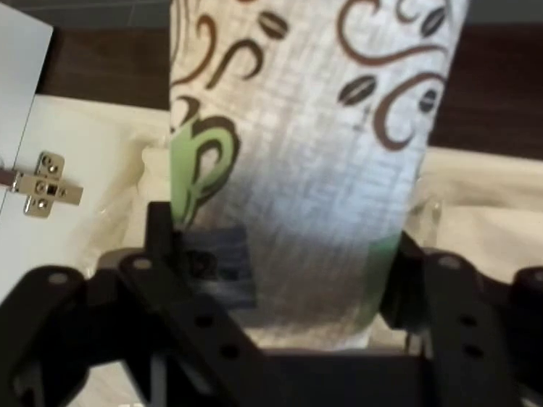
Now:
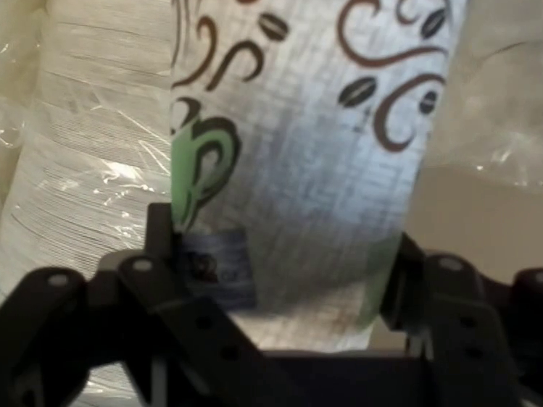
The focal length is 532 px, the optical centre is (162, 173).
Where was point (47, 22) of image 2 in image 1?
[137, 195]
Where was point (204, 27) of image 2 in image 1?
moved
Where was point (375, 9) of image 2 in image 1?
moved
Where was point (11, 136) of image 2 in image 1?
hidden
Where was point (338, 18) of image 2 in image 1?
moved
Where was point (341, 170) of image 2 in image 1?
moved
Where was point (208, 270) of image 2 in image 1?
moved
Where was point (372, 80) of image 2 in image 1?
moved
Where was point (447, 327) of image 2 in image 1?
on the gripper
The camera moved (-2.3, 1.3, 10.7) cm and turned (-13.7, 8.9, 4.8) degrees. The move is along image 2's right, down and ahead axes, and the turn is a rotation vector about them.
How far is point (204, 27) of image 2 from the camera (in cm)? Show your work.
Match in image 1: it moved, so can't triangulate
Depth ≈ 11.6 cm
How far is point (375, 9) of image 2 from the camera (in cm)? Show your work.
Match in image 1: it moved, so can't triangulate
Depth ≈ 10.5 cm
